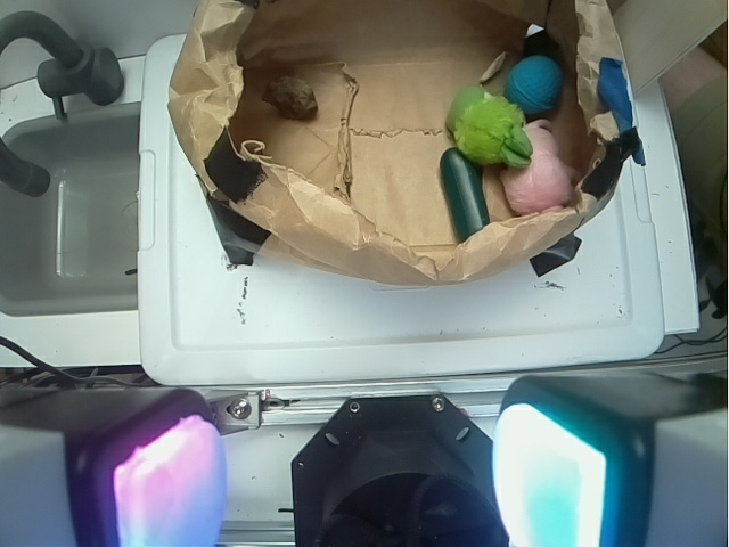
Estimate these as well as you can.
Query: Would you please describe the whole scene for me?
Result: An open brown paper bag with crumpled edges and pieces of black tape sits on a white plastic surface, holding a few objects including fuzzy green and pink toys, a blue ball, a dark green rounded object and a small brown lump. A gray sink with a dark faucet is on the left. Black gripper parts with brightly glowing tips are in the foreground.
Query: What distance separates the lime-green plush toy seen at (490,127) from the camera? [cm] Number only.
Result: 24.1
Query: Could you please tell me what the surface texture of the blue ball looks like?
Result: Dimpled, like a golf ball
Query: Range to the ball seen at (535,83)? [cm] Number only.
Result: 25.8
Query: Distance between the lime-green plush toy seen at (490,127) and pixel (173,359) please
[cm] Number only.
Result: 28.2
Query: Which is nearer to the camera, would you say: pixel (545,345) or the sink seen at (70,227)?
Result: pixel (545,345)
